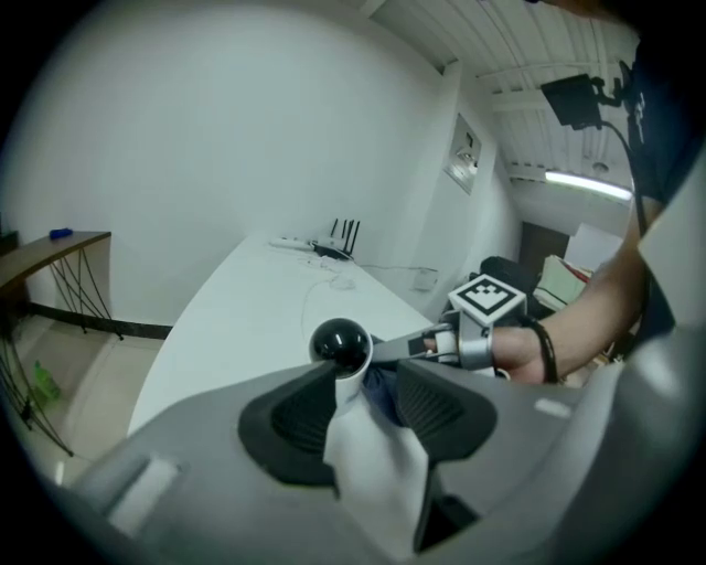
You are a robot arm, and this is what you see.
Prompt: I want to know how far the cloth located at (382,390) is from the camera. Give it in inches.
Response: 6.3 in

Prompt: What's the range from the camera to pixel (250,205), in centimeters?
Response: 76.4 cm

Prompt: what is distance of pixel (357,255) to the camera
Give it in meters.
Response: 1.221 m

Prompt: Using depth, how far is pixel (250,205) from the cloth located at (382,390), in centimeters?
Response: 101.1 cm

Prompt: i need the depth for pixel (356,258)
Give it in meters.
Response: 1.230 m

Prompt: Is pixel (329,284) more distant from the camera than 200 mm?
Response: yes

